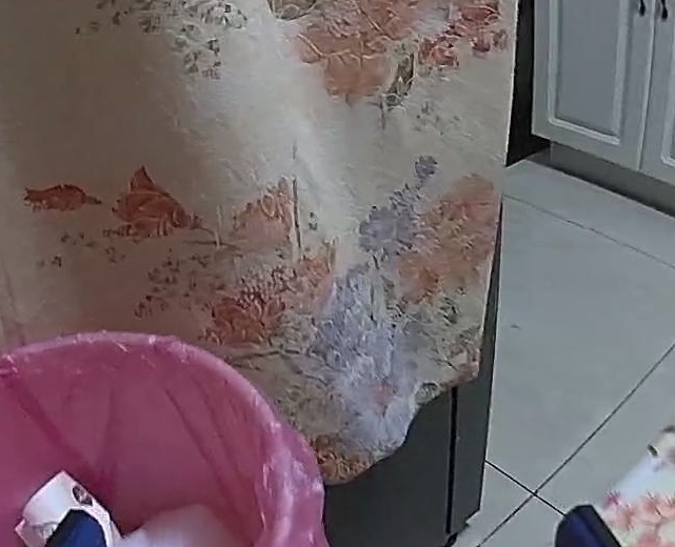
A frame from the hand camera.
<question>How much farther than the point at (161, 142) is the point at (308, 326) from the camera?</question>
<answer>0.103 meters.</answer>
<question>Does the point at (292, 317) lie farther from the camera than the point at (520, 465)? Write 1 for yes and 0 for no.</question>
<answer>0</answer>
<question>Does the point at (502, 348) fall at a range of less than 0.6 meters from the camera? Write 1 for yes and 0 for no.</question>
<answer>0</answer>
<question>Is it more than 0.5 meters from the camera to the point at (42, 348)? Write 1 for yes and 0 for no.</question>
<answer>0</answer>
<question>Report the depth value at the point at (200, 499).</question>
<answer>0.370 meters.</answer>
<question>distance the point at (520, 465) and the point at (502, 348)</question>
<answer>0.311 meters.</answer>
